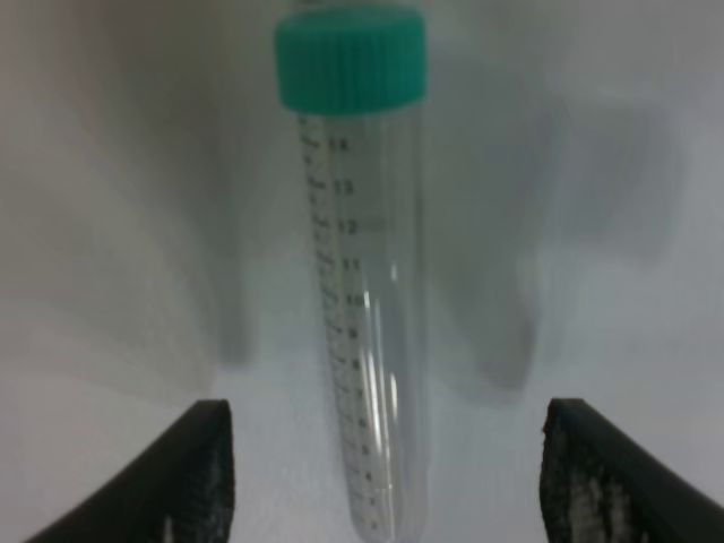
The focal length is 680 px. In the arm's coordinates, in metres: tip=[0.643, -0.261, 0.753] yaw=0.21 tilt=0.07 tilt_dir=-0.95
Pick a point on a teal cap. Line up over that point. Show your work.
Teal cap: pixel (353, 59)
Going straight down, the gripper lands at: (380, 392)
Error right in the picture ≈ -0.005 m
Error up in the picture ≈ 0.064 m
Picture right, in the arm's axes = (cos(yaw), sin(yaw)) = (cos(0.21), sin(0.21)) = (0.978, 0.208)
Picture up, in the arm's axes = (-sin(yaw), cos(yaw)) = (-0.208, 0.978)
Move = error right × picture right + error up × picture up = -0.005 × (0.978, 0.208) + 0.064 × (-0.208, 0.978) = (-0.018, 0.062) m
Goal = tip + move = (0.643, -0.261) + (-0.018, 0.062) = (0.625, -0.199) m
Distance to move = √((-0.018)² + 0.062²) = 0.065 m
Already lined up (within 0.02 m)? 0.065 ≥ 0.02, so no
